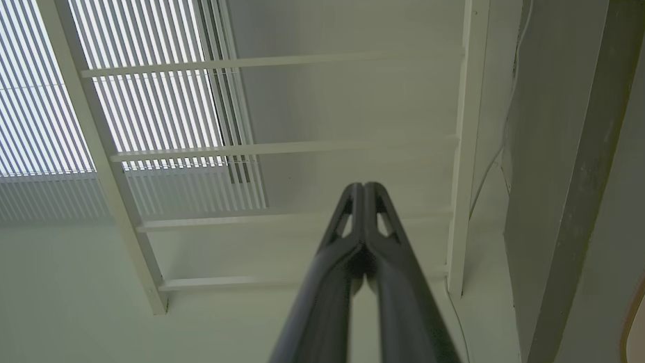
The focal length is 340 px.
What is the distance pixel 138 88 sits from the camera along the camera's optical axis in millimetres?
783

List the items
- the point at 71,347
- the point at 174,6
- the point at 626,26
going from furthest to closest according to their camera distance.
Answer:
the point at 71,347, the point at 174,6, the point at 626,26

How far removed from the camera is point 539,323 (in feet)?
2.69

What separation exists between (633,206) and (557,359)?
0.48 m

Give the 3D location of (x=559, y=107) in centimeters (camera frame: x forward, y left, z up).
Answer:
(58.7, -44.3, 13.8)

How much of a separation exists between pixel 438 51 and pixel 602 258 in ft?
1.71

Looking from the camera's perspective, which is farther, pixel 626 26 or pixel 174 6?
pixel 174 6

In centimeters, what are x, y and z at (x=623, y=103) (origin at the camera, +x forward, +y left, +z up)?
(50.3, -49.7, 12.8)

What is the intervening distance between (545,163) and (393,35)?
1.351 ft

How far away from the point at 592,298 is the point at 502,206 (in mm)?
279

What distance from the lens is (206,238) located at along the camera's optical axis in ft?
3.42

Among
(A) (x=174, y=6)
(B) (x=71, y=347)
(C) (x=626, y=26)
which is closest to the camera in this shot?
(C) (x=626, y=26)

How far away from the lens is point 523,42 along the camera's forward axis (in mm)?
656

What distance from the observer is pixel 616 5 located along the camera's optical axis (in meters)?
0.48

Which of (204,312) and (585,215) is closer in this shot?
(585,215)

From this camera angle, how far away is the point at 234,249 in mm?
1026

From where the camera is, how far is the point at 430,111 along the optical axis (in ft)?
2.58

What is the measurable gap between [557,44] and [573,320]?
583mm

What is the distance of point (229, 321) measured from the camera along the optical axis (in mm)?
974

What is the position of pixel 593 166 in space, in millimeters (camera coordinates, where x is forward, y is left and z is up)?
(589, -511, 27)

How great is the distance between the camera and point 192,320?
3.215ft

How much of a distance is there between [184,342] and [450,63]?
98.8 centimetres

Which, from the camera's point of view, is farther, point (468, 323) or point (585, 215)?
point (468, 323)
